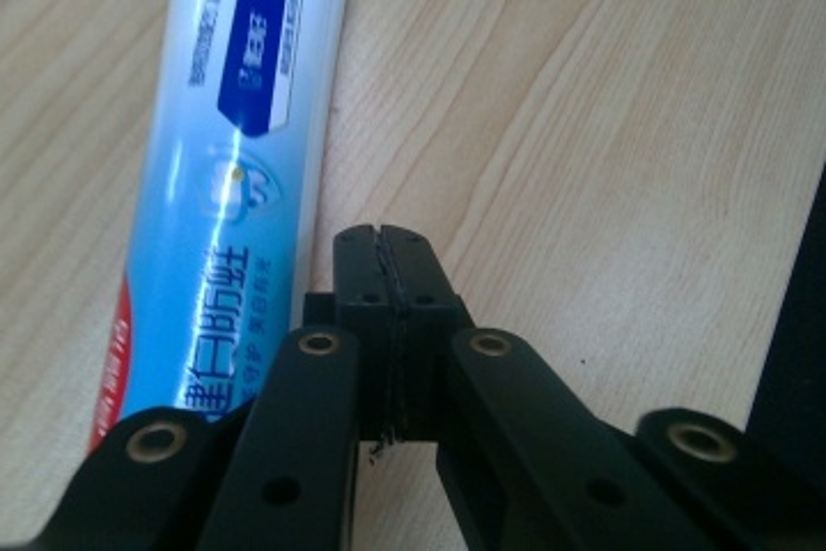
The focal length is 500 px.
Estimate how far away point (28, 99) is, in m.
0.133
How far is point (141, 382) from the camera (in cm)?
9.0
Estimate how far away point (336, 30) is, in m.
0.132
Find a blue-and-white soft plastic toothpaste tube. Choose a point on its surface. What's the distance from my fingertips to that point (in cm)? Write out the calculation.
Where the fingertips would meet: at (389, 304), depth: about 11.2 cm
Blue-and-white soft plastic toothpaste tube: at (216, 269), depth: about 9.5 cm
Forward = object depth - fingertip depth = 9.5 - 11.2 = -1.7 cm
Right of the fingertips: about -3.4 cm
Down from the fingertips: about -0.8 cm
Distance = sqrt(forward^2 + right^2 + down^2) = sqrt((-1.7)^2 + (-3.4)^2 + (-0.8)^2) = 3.9 cm
